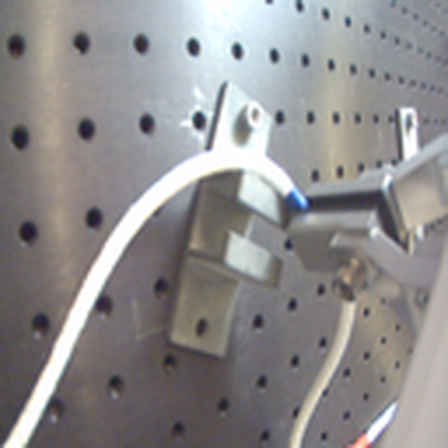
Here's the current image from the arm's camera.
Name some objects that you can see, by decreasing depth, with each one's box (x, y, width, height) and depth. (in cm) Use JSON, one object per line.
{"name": "metal bracket", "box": [396, 108, 24, 53], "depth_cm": 26.8}
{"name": "metal bracket", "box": [172, 84, 115, 273], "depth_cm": 13.2}

